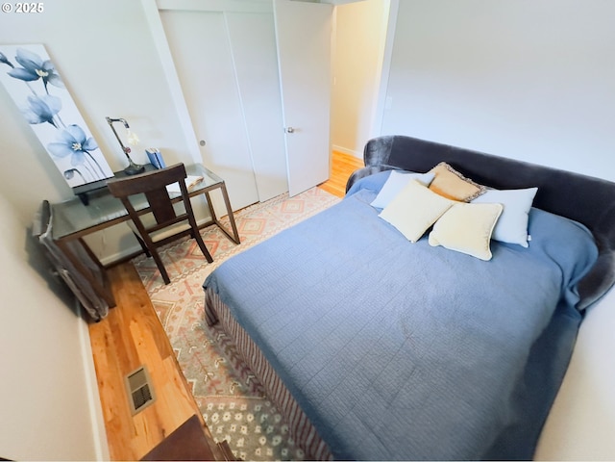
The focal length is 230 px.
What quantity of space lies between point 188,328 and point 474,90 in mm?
2673

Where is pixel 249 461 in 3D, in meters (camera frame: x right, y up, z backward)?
(-0.27, -1.09, -1.11)

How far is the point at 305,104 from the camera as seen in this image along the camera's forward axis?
2.64m

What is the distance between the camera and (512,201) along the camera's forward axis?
1490 millimetres

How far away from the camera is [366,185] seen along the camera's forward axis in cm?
215

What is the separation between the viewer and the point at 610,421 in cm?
78

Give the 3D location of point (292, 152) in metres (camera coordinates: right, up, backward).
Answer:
(-0.18, 0.94, -2.81)

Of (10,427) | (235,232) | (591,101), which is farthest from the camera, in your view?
(235,232)

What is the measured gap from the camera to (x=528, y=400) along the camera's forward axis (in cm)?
108

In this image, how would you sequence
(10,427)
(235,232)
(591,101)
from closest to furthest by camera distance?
(10,427) < (591,101) < (235,232)

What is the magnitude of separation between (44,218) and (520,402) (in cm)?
294

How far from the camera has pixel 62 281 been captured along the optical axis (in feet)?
5.45

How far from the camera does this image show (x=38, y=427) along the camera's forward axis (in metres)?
0.86

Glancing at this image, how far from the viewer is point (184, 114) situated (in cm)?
204

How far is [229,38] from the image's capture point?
2025 mm

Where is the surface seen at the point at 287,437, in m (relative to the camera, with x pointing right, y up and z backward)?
(-0.10, -1.03, -1.17)

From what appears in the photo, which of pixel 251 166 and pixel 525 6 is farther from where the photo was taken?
pixel 251 166

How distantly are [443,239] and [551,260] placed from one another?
59 centimetres

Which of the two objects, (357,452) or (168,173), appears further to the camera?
(168,173)

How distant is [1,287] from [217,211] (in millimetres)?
1735

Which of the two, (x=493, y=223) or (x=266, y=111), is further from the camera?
(x=266, y=111)

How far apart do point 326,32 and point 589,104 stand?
2255 mm

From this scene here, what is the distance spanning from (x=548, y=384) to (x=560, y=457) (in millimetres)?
410
